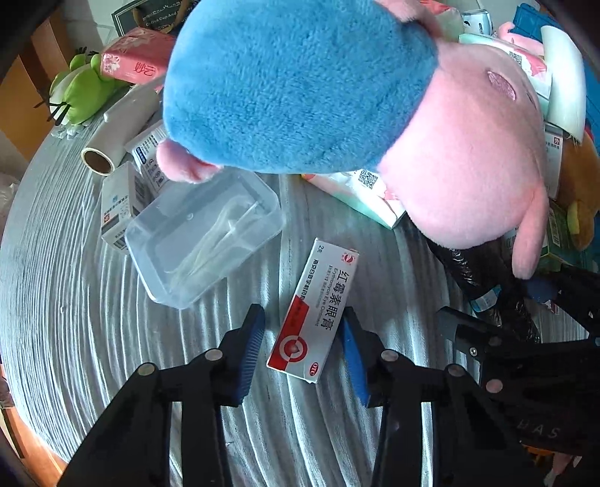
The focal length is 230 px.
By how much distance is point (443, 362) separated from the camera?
0.377ft

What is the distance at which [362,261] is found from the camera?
13.9 cm

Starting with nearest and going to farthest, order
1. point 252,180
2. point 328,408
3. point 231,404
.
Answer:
point 231,404 < point 328,408 < point 252,180

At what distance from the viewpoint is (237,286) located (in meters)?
0.131

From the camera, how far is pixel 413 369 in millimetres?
70

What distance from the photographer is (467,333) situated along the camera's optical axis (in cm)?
9.5

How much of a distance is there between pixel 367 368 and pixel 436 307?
0.270 feet

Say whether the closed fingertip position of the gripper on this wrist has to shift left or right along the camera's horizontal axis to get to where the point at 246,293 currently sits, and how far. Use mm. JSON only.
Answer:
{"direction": "left", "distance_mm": 31}

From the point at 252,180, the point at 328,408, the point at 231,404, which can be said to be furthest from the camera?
the point at 252,180

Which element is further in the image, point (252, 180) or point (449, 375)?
point (252, 180)

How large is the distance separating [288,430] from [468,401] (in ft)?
0.326

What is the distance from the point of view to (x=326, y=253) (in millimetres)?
125

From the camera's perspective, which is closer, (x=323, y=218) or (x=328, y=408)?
(x=328, y=408)

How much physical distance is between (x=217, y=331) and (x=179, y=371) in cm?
5.5

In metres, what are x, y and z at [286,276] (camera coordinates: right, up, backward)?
(-0.008, -0.012, -0.132)

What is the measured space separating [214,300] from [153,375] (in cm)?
6.8

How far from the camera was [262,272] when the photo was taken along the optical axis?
133 millimetres

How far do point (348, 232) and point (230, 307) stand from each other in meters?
0.087

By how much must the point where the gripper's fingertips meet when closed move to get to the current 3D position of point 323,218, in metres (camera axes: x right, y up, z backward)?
(0.015, 0.058, -0.015)

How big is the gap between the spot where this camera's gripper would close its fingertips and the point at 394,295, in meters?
0.058

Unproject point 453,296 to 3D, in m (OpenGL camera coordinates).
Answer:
(0.103, -0.028, -0.129)

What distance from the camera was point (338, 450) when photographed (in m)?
0.099

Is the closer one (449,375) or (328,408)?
(449,375)

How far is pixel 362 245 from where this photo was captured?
14.3 centimetres

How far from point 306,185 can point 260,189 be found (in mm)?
36

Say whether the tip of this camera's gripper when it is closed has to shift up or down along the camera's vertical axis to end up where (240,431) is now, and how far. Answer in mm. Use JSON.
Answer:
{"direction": "down", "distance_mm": 71}

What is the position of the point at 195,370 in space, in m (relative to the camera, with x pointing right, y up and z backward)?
(-0.038, -0.041, -0.069)
